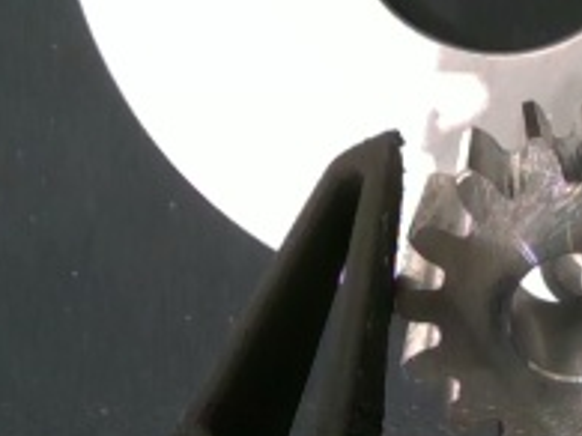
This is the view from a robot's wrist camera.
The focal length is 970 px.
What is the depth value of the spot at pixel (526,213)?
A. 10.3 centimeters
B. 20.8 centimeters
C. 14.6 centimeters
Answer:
A
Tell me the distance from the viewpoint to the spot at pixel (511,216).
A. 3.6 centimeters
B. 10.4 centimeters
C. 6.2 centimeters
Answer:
B
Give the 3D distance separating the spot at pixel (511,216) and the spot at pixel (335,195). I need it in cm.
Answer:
2.0 centimeters
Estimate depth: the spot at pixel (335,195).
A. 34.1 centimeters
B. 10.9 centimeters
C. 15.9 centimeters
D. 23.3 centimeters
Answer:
B
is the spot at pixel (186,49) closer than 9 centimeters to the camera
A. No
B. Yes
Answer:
A
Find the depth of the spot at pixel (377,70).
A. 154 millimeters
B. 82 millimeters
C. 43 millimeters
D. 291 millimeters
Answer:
A
